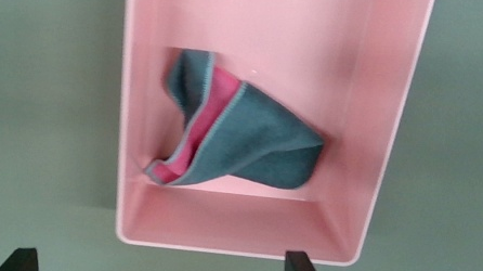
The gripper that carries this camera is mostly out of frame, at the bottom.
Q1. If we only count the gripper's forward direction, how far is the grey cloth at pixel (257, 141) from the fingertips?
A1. 28.7 centimetres

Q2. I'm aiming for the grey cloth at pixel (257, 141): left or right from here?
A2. right

